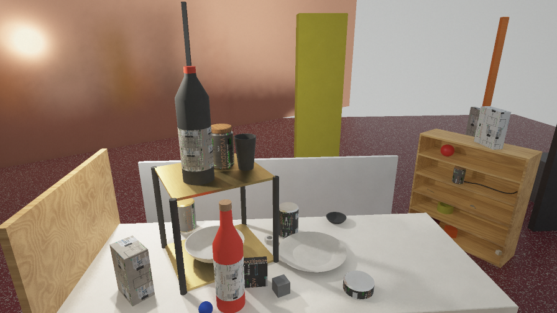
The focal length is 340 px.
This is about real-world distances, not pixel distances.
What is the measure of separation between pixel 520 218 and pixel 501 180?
24.3cm

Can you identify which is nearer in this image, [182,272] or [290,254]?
[182,272]

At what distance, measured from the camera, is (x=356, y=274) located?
0.970 meters

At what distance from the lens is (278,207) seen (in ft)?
3.319

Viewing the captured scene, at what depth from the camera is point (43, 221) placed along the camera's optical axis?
837 millimetres

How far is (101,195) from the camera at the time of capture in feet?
3.769

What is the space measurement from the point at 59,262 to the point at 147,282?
23.3 cm

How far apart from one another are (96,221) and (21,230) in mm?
361

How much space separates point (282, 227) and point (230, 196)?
54.5 cm

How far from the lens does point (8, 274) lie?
1.955m

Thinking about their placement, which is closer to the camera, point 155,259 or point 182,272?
point 182,272

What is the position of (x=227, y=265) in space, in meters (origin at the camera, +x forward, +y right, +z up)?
(0.828, -0.125, -0.265)

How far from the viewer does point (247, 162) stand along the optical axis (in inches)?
40.08

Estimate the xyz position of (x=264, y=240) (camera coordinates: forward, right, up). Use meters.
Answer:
(1.182, -0.048, -0.292)

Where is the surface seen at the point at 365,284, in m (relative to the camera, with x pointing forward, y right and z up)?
(0.931, 0.239, -0.349)

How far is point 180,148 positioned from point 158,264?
407 millimetres

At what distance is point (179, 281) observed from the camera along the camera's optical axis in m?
0.925

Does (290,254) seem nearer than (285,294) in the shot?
No

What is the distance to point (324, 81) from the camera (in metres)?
2.206

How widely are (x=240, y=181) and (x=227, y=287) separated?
0.277 m

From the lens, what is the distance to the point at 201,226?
1.278 m
